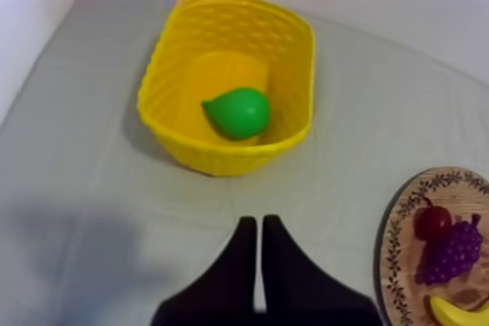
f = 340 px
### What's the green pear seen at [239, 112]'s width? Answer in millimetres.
82 millimetres.

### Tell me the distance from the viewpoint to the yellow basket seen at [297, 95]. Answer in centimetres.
40.7 centimetres.

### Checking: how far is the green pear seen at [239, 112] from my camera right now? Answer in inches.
16.8 inches.

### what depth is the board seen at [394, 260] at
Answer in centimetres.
42.7 centimetres.

